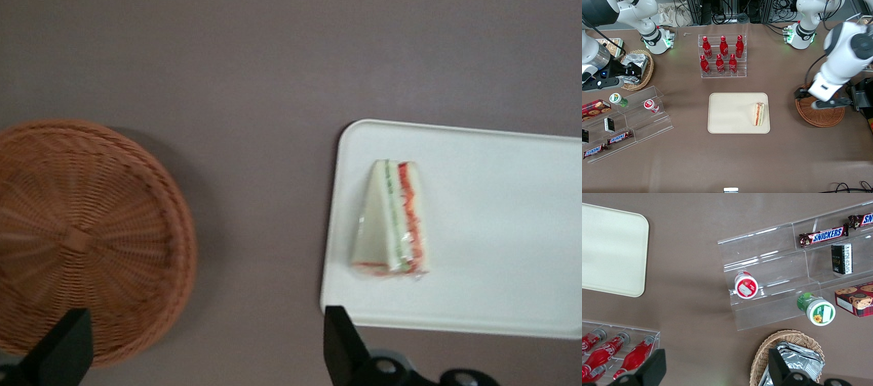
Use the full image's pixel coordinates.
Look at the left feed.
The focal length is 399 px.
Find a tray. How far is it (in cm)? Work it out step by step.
Location: (503, 235)
Endpoints: (452, 331), (465, 128)
Size in pixels = √((465 − 452)² + (331 − 128)²) = 203 px
Real size ≈ 26.6 cm
Depth = focal length × real size / size in pixels = 399 × 26.6 / 203 = 52.3 cm
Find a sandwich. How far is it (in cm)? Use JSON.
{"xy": [392, 220], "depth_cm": 49.1}
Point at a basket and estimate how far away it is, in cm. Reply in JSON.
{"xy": [64, 235], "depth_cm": 48.8}
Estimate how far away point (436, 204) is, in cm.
49.9
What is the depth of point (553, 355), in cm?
53.3
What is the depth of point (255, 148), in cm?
48.6
